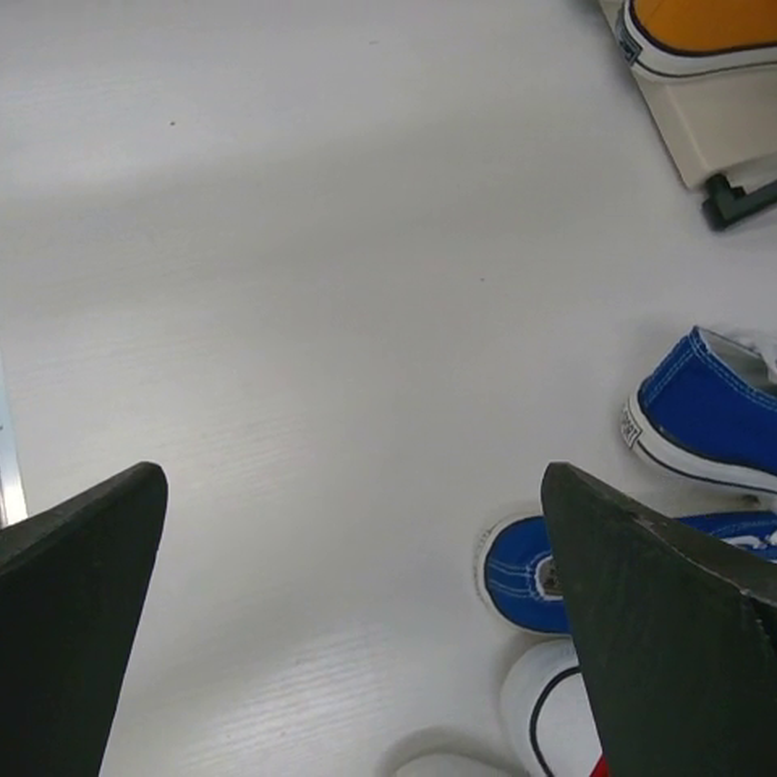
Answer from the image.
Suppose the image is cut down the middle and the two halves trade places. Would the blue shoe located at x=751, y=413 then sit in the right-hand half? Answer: no
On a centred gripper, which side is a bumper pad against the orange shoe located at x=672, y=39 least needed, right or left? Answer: left
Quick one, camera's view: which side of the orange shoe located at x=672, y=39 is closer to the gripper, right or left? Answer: left
